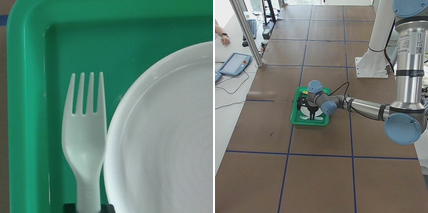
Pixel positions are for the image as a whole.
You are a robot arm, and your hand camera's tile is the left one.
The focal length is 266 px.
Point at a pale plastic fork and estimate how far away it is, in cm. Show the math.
Location: (83, 133)
Edges: (62, 142), (106, 142)
Size in pixels = 106 - 62 = 44 px
Actual size ≈ 2.4 cm
Depth = focal length * actual size / size in pixels = 266 * 2.4 / 44 = 14.5 cm
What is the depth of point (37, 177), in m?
0.173
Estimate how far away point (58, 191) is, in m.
0.189
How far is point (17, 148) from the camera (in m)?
0.166
